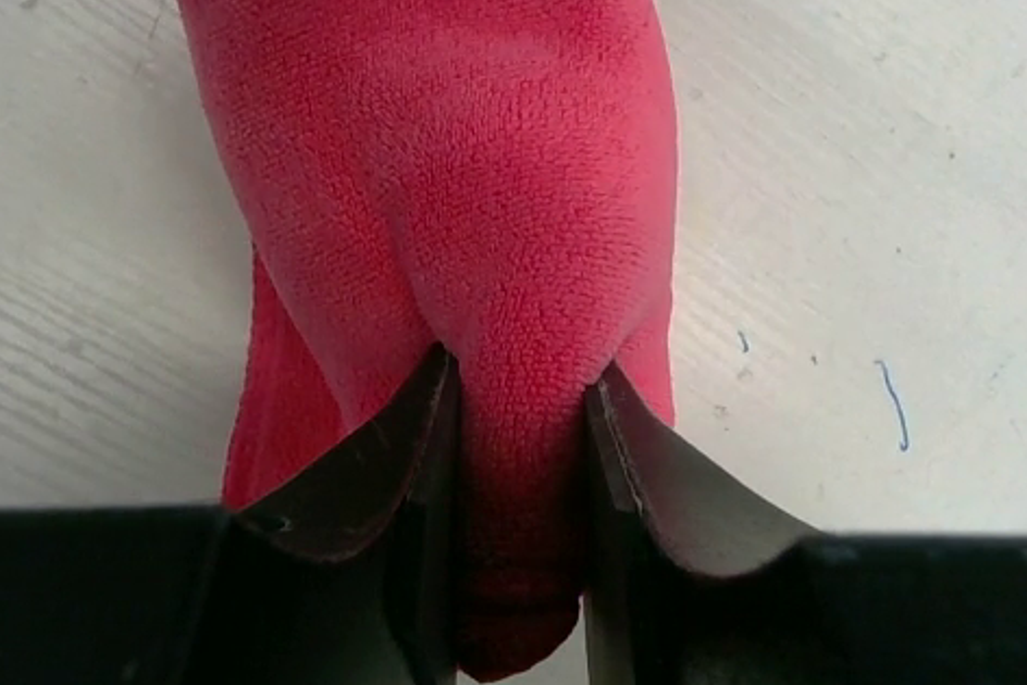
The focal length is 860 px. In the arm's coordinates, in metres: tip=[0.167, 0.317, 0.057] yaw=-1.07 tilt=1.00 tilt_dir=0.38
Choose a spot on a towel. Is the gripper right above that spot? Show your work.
Towel: at (423, 33)
Where the gripper would land: (522, 368)
Offset right in the image ~ -0.020 m
Offset up in the image ~ 0.052 m
Image right, in the arm's axes = (cos(yaw), sin(yaw)) = (cos(-1.07), sin(-1.07)) = (0.480, -0.877)
Image up, in the arm's axes = (-sin(yaw), cos(yaw)) = (0.877, 0.480)
Move = offset right * image right + offset up * image up = -0.020 * (0.480, -0.877) + 0.052 * (0.877, 0.480) = (0.036, 0.042) m
Goal = tip + move = (0.167, 0.317) + (0.036, 0.042) = (0.203, 0.359) m
Length of the move = sqrt(0.036**2 + 0.042**2) = 0.055 m
Lined up (within 0.02 m)? 0.055 >= 0.02, so no
